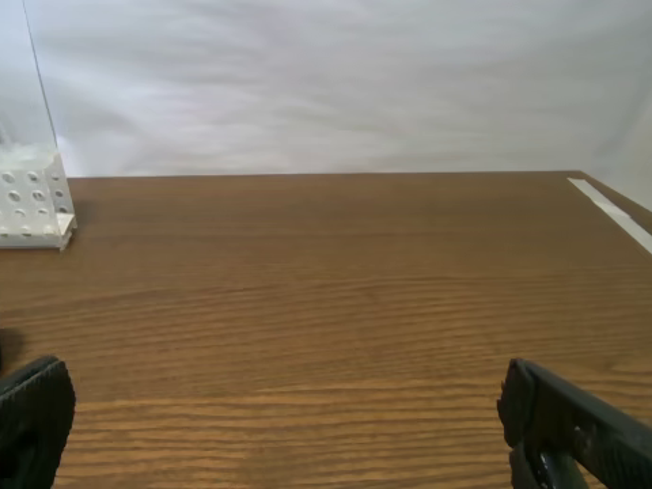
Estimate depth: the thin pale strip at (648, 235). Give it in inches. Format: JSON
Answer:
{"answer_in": 22.2}
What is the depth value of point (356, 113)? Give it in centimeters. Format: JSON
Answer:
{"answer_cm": 61.0}
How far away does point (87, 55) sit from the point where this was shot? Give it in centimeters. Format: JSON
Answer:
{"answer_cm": 50.7}
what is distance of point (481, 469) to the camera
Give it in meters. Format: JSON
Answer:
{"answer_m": 0.275}
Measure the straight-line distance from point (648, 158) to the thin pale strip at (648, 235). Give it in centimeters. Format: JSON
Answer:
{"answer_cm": 25.2}
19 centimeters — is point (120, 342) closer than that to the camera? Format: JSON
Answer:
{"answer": false}
